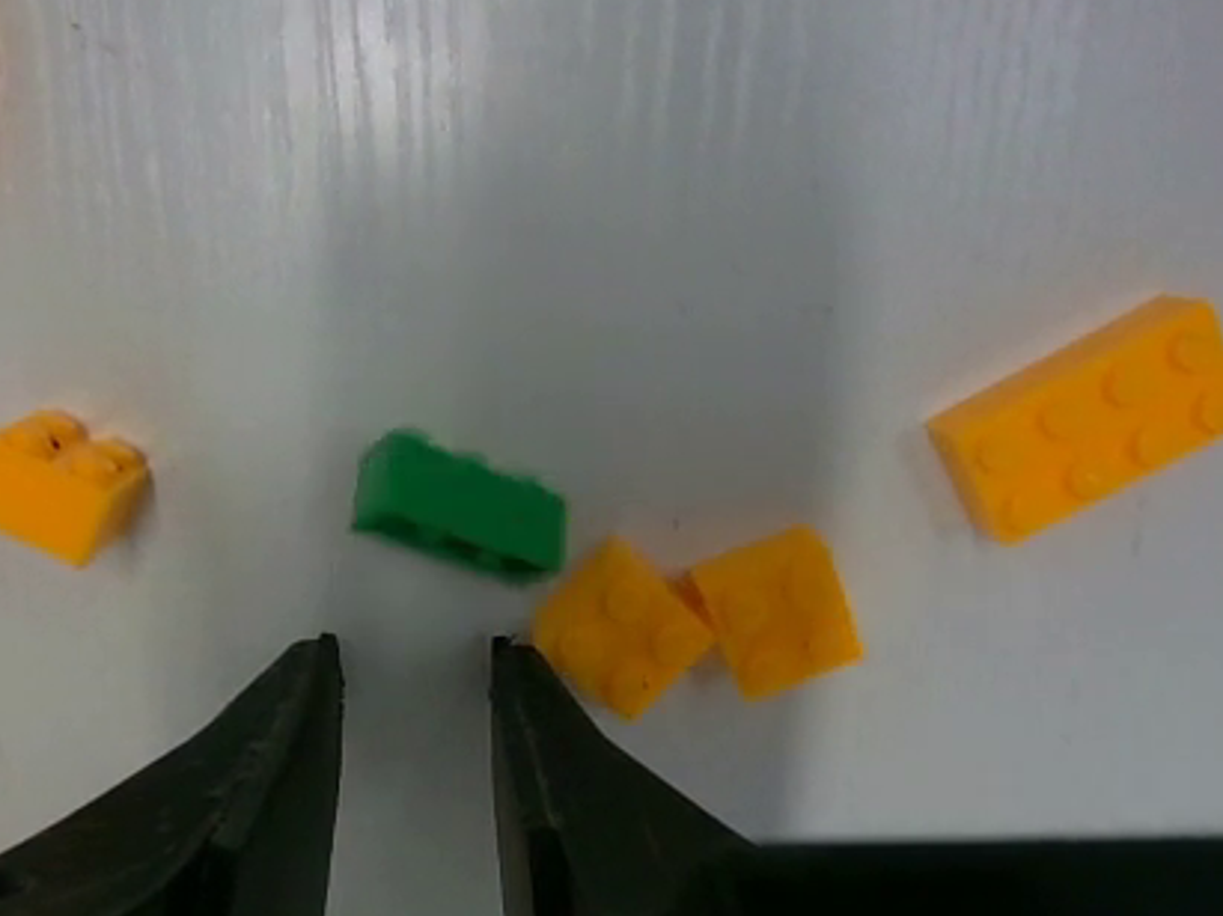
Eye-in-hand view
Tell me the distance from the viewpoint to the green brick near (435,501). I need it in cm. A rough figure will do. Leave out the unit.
14
